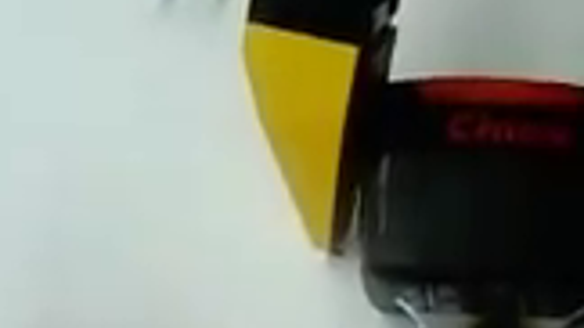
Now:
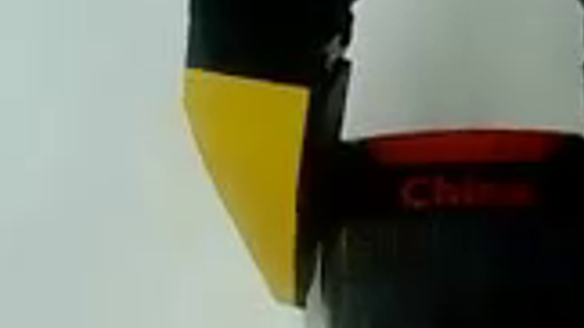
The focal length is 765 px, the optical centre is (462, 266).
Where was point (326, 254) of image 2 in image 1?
moved
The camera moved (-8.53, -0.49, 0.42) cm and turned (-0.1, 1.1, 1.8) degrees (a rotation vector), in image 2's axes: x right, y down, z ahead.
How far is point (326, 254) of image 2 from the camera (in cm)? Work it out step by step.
Same point in image 1: it moved, so can't triangulate
Depth by eye: about 13.1 cm
